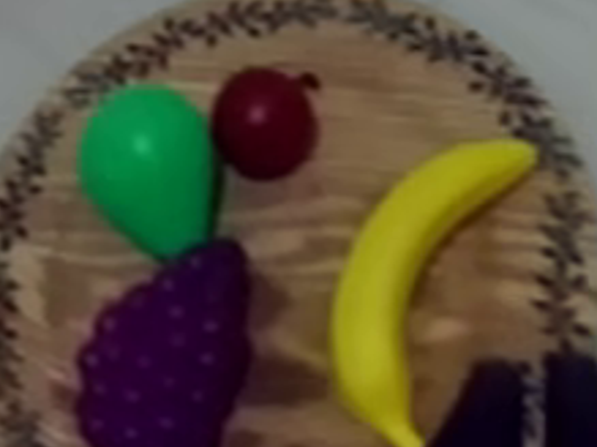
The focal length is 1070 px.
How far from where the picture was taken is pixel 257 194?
1.636ft

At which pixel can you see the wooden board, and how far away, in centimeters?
(287,429), 45.0 centimeters

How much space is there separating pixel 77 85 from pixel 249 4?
0.321 ft

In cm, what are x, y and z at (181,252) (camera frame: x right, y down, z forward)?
(-5.2, 1.2, 46.4)

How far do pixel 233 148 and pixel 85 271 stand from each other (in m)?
0.095

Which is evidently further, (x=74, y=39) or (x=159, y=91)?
(x=74, y=39)

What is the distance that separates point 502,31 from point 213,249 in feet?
0.594

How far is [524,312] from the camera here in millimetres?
445

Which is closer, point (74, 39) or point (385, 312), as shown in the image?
point (385, 312)

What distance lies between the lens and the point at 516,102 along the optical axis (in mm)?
485

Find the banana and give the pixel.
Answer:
(396, 290)

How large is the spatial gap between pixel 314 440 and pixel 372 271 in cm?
7.7

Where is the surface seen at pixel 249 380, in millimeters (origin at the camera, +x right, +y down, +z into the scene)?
(-23, 68, 463)

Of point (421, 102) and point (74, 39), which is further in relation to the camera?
point (74, 39)

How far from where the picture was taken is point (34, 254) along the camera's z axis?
19.84 inches

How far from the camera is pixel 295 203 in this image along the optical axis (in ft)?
1.618

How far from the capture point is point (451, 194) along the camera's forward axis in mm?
443

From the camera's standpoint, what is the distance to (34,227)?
510mm

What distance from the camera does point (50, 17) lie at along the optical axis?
0.567 metres
